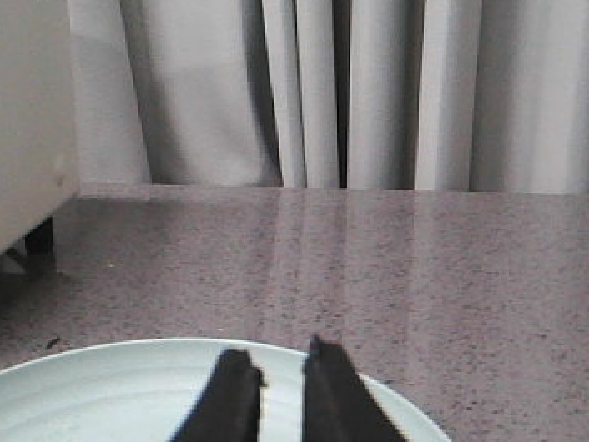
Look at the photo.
Looking through the camera, the point at (x=184, y=324) is about 42.7 centimeters away.
When the point at (x=499, y=24) and the point at (x=52, y=287) are compared by camera distance, the farther is the point at (x=499, y=24).
The point at (x=4, y=215) and the point at (x=12, y=382) differ in depth, and the closer of them is the point at (x=12, y=382).
Looking through the camera, the point at (x=448, y=274) is about 49.8 centimeters away.
The point at (x=184, y=324) and the point at (x=4, y=215) sit about 11.1 centimeters from each other.
